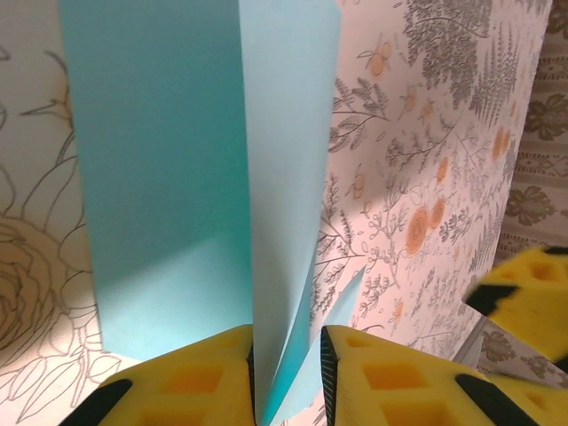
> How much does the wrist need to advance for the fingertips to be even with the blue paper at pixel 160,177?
~2.3 cm
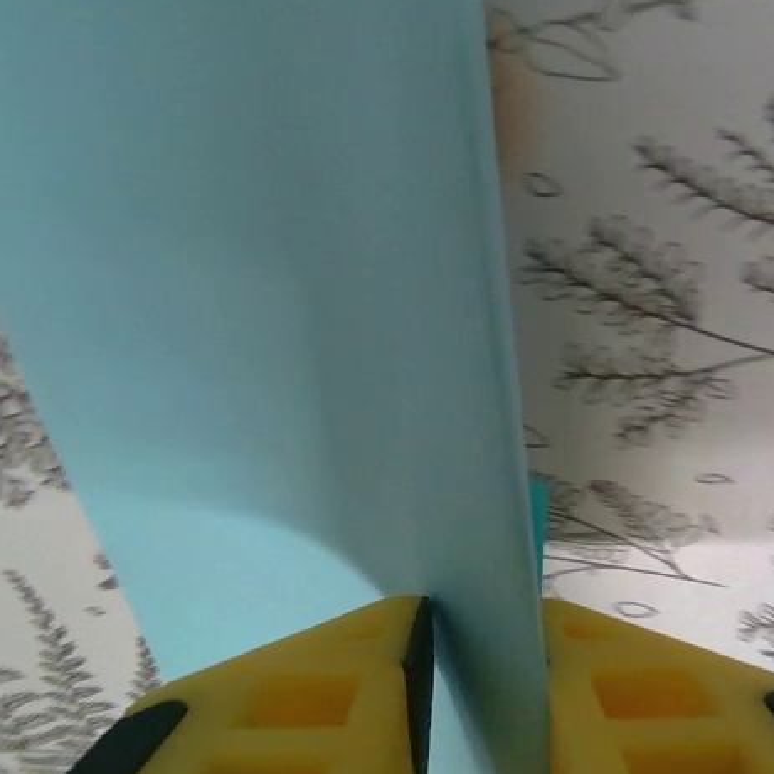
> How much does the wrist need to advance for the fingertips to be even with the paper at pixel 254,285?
~2.6 cm
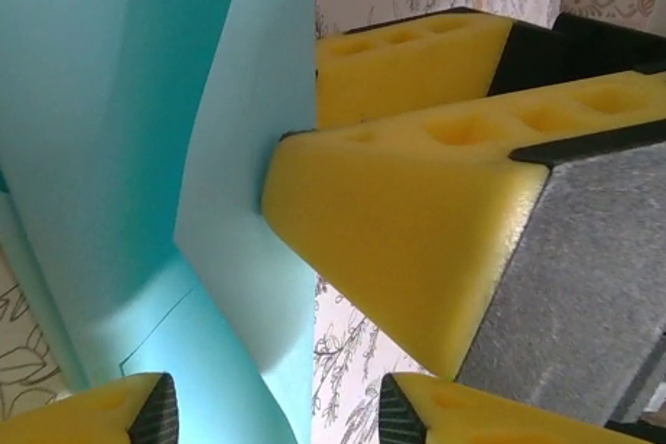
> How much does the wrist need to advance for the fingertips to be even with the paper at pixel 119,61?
~1.8 cm
